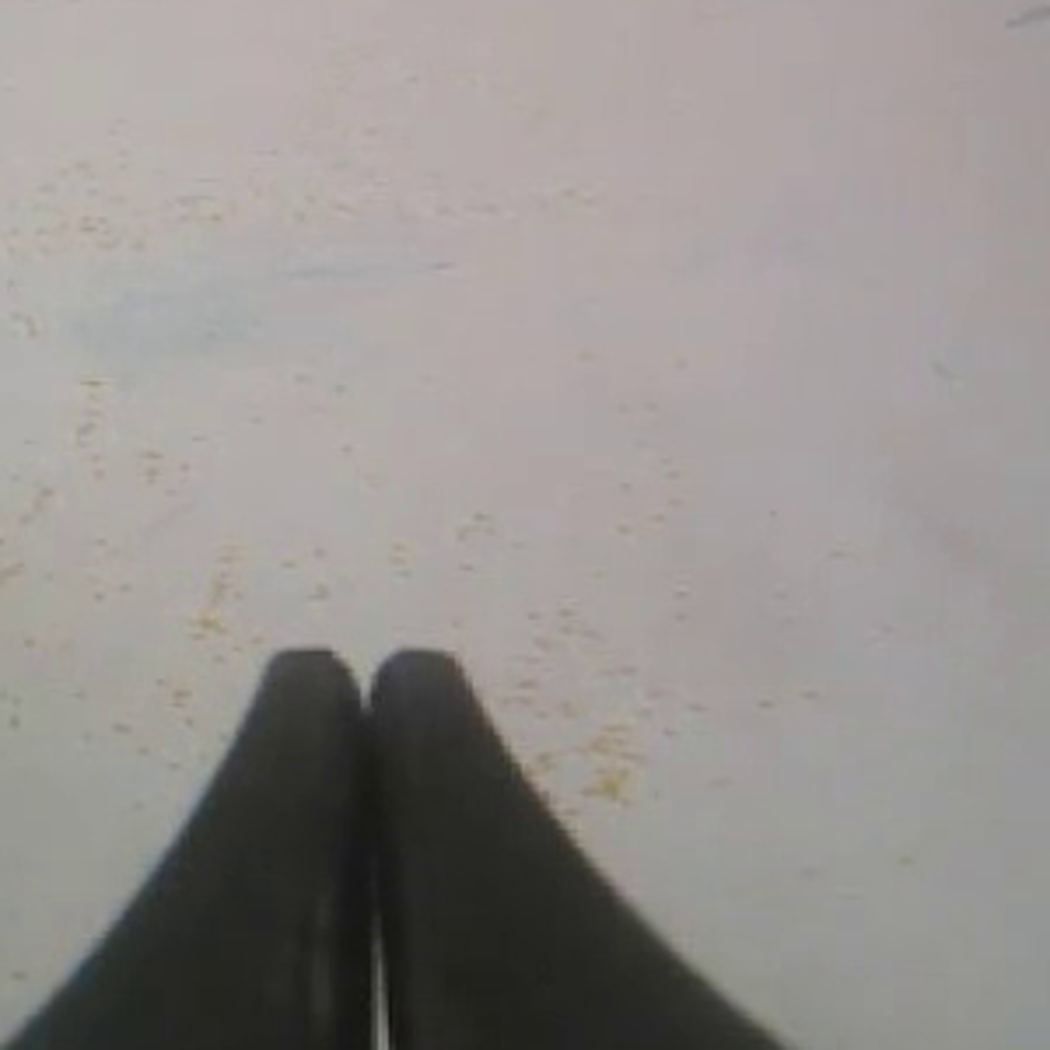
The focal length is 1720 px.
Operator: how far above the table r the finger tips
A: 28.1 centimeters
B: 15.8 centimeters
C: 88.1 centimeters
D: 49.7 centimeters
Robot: B
